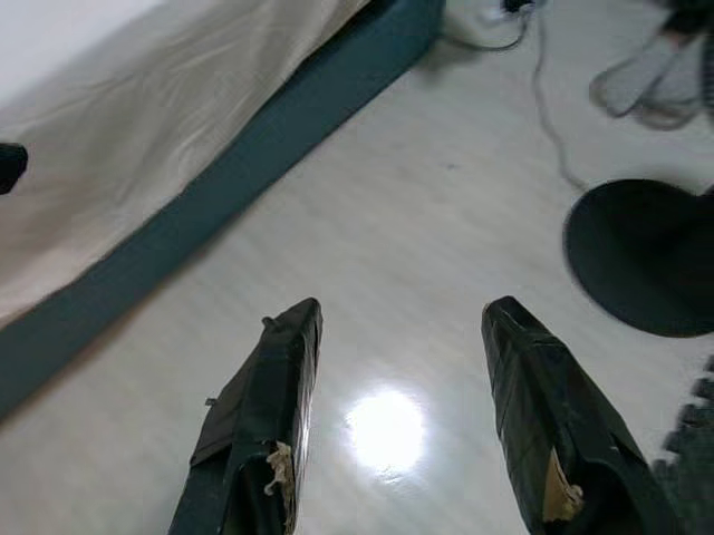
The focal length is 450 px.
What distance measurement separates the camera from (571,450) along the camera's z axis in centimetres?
6.3

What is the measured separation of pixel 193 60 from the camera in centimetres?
61.1

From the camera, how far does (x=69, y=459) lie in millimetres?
804

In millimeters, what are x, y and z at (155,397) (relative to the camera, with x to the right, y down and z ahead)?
(-359, 240, 807)

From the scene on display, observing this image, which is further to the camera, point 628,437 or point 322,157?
point 322,157

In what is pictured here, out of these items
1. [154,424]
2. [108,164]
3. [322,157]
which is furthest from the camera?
[322,157]

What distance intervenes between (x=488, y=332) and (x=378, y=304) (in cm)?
73.7

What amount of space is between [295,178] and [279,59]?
0.293 metres

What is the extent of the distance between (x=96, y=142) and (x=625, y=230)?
0.901 m

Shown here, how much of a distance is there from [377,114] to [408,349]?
0.553 metres

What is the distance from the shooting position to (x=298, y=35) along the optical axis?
713 mm

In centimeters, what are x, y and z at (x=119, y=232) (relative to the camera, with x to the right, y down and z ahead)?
(-35.5, -4.7, 67.7)

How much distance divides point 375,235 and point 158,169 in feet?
1.342

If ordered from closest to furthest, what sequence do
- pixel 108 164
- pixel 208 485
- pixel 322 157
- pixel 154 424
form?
pixel 208 485 < pixel 108 164 < pixel 154 424 < pixel 322 157

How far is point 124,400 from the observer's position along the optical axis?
813 millimetres

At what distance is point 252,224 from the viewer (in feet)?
3.027

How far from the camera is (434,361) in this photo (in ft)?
2.606

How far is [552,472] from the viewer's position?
67 mm

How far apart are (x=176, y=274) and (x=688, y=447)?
3.053 ft

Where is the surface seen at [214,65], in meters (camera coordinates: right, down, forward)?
(-0.200, -0.281, 0.638)

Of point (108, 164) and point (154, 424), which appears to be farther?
point (154, 424)

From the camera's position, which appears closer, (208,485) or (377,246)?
(208,485)

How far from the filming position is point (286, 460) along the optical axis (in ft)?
0.218
